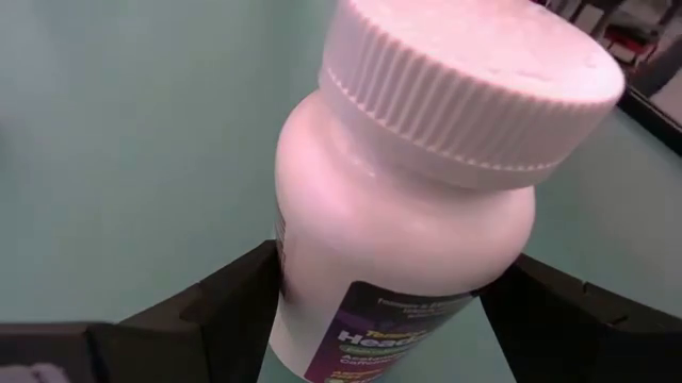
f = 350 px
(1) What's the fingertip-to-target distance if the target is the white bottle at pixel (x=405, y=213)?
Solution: 50 millimeters.
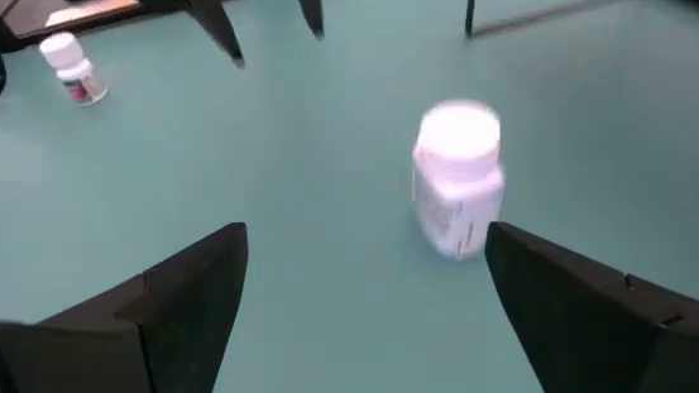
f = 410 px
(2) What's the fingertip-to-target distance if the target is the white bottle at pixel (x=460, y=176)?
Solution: 105 millimeters.
